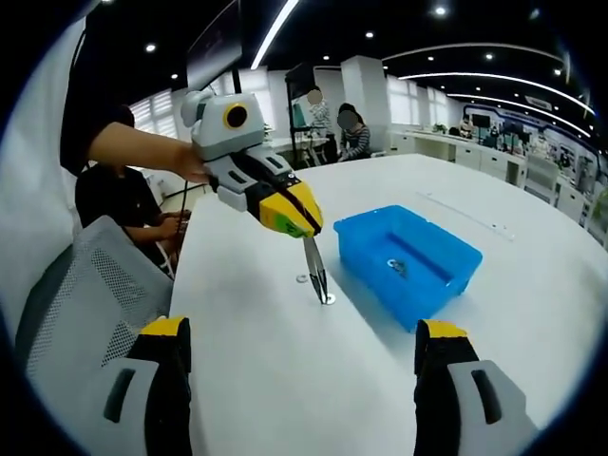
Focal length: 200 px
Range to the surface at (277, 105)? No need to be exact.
3.80 meters
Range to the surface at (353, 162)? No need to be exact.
0.83 meters
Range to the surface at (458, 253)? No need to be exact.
0.19 meters
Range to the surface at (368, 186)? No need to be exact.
0.54 meters
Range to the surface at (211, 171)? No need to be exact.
0.17 meters
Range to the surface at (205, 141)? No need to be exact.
0.16 meters
